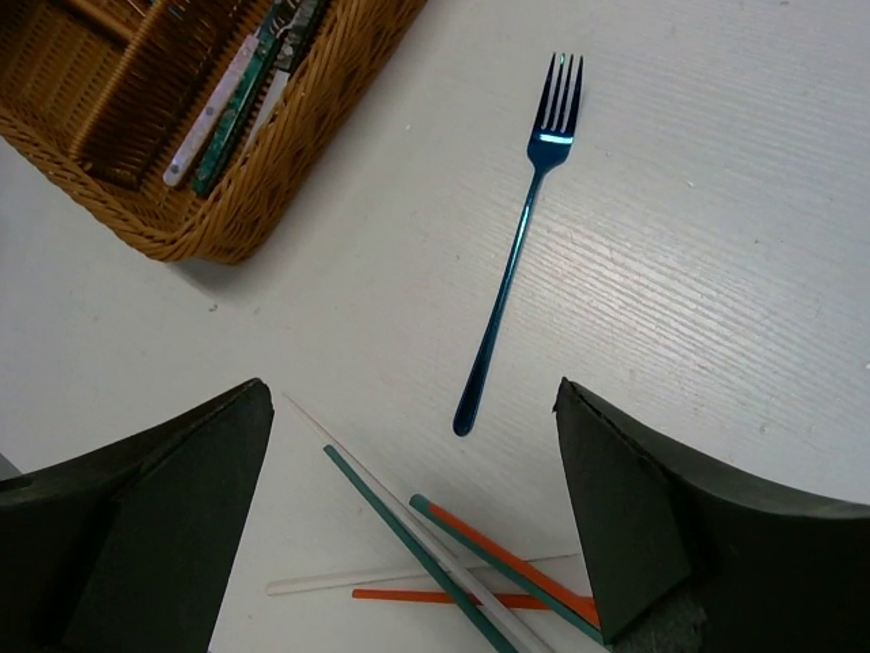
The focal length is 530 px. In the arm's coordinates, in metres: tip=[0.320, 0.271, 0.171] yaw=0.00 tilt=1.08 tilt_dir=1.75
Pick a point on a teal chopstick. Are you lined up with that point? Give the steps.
Teal chopstick: at (358, 482)
Spot straight below the gripper: (511, 407)
Error right in the picture ≈ -0.090 m
Error up in the picture ≈ -0.043 m
Picture right, in the arm's axes = (cos(yaw), sin(yaw)) = (cos(0.00), sin(0.00)) = (1.000, 0.000)
Picture up, in the arm's axes = (-sin(yaw), cos(yaw)) = (0.000, 1.000)
Move = error right * picture right + error up * picture up = -0.090 * (1.000, 0.000) + (-0.043) * (0.000, 1.000) = (-0.090, -0.043) m
Goal = tip + move = (0.320, 0.271) + (-0.090, -0.043) = (0.230, 0.228) m
Length of the move = sqrt((-0.090)^2 + (-0.043)^2) = 0.100 m
Lined up (within 0.02 m)? 0.100 >= 0.02, so no
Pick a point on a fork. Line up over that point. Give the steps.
Fork: at (551, 139)
Spot straight below the gripper: (511, 407)
Error right in the picture ≈ 0.028 m
Error up in the picture ≈ 0.149 m
Picture right, in the arm's axes = (cos(yaw), sin(yaw)) = (cos(0.00), sin(0.00)) = (1.000, 0.000)
Picture up, in the arm's axes = (-sin(yaw), cos(yaw)) = (0.000, 1.000)
Move = error right * picture right + error up * picture up = 0.028 * (1.000, 0.000) + 0.149 * (0.000, 1.000) = (0.028, 0.149) m
Goal = tip + move = (0.320, 0.271) + (0.028, 0.149) = (0.348, 0.420) m
Length of the move = sqrt(0.028^2 + 0.149^2) = 0.152 m
Lined up already (within 0.02 m)? 0.152 >= 0.02, so no
